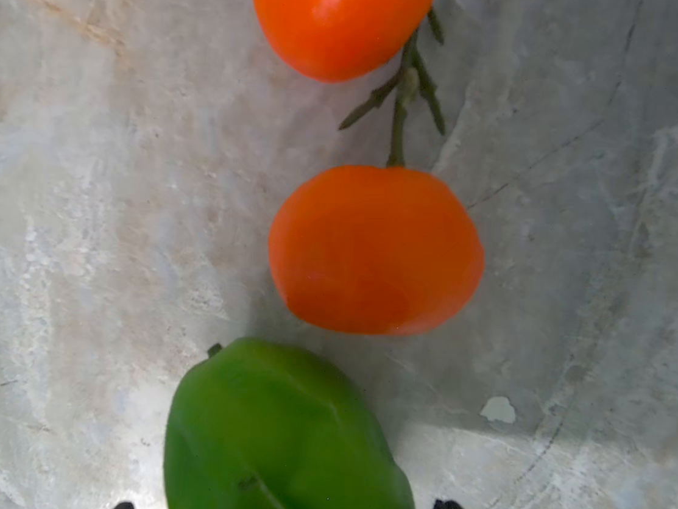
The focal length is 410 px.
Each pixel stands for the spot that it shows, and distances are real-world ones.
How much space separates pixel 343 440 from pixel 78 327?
92mm

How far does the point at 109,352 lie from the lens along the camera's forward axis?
119mm

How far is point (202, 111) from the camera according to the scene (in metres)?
0.114

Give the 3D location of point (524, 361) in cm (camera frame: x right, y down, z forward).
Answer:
(4.8, 2.7, 11.4)

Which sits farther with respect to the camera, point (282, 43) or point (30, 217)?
point (30, 217)

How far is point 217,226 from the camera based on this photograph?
11.6cm

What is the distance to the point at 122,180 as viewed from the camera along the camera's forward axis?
0.116 m

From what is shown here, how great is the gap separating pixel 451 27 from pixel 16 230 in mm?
136

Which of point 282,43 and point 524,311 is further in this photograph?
point 524,311

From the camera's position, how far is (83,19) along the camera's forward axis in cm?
11.4

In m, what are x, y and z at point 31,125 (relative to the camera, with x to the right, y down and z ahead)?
(-0.093, -0.037, 0.116)

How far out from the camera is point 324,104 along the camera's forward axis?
0.113 m

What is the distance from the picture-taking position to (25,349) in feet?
0.393

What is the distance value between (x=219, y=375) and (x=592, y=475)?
102 mm

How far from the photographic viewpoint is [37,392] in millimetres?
120

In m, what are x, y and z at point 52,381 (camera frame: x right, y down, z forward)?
(-0.094, 0.039, 0.120)

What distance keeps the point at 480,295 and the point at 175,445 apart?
83 millimetres

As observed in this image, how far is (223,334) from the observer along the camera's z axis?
117 mm

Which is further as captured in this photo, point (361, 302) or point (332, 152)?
point (332, 152)

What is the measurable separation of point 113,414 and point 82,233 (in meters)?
0.054

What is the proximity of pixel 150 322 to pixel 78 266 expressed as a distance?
0.028 meters
